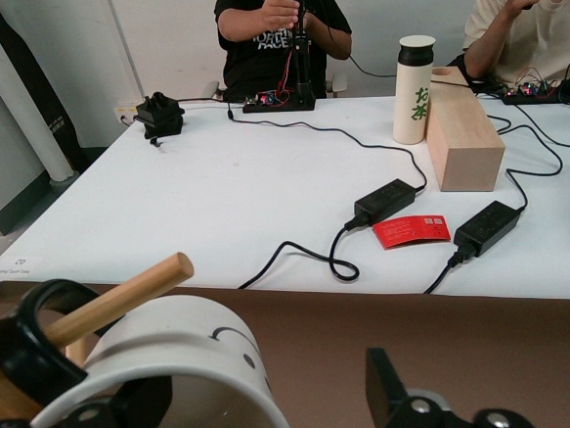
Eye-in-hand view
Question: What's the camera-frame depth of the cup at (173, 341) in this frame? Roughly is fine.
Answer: Roughly 14 centimeters

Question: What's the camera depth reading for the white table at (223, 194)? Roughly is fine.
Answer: Roughly 75 centimeters

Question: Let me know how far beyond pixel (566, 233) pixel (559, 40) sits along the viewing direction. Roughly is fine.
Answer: Roughly 45 centimeters

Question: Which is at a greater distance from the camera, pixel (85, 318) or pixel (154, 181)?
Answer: Pixel (154, 181)

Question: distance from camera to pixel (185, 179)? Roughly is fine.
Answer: Roughly 80 centimeters

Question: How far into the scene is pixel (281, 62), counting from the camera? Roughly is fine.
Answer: Roughly 140 centimeters

